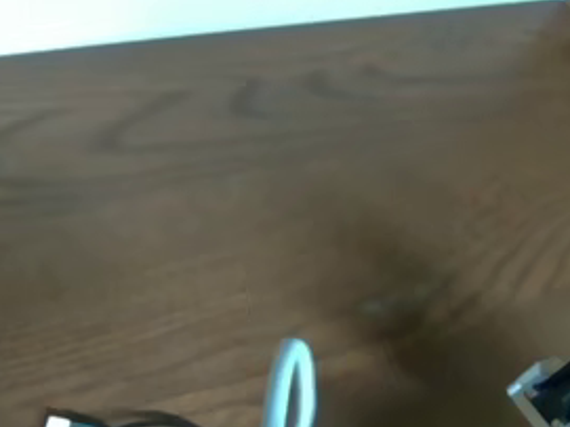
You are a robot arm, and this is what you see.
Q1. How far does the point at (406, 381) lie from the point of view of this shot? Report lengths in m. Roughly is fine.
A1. That's 0.53 m.

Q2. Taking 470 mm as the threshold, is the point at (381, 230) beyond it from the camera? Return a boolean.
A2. True

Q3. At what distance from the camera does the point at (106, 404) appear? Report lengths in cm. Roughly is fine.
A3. Looks like 44 cm.

